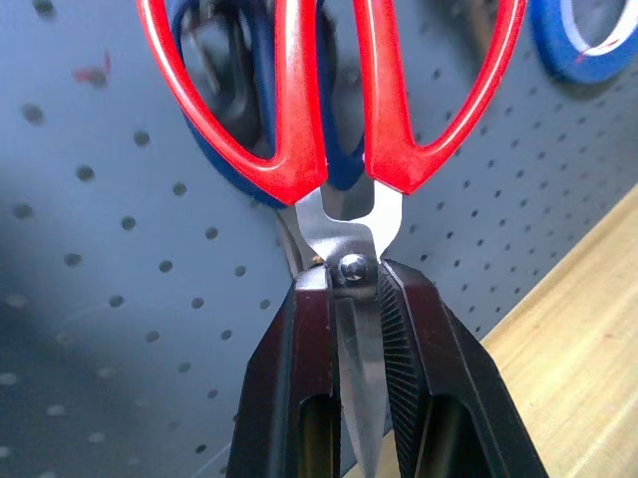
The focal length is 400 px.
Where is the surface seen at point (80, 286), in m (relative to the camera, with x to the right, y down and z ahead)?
(-0.094, 0.018, 0.154)

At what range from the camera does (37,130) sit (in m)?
0.13

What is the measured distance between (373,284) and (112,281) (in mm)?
115

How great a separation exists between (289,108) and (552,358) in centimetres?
28.4

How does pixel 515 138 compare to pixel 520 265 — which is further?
pixel 520 265

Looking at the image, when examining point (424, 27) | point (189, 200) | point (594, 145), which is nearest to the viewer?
point (189, 200)

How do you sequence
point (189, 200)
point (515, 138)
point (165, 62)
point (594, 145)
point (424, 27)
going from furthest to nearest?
point (594, 145) > point (515, 138) > point (424, 27) > point (189, 200) > point (165, 62)

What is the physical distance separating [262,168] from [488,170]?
205 mm

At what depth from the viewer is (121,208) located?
0.15 meters

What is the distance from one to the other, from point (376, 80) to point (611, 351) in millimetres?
283

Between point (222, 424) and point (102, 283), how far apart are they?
10.6 cm

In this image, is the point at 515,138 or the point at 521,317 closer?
the point at 515,138

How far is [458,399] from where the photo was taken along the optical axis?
60 mm

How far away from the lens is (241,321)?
0.20m

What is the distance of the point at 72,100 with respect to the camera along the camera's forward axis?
132 millimetres

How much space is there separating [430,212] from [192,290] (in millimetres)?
143

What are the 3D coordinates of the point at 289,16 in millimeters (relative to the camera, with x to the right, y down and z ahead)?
(-6, -46, 79)

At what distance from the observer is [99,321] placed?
0.16m

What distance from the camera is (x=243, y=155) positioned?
0.286ft

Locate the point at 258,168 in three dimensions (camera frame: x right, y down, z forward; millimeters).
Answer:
(-13, -16, 87)

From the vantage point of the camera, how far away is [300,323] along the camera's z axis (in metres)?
0.07

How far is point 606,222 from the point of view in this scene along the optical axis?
1.119 ft

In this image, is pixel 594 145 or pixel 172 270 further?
pixel 594 145
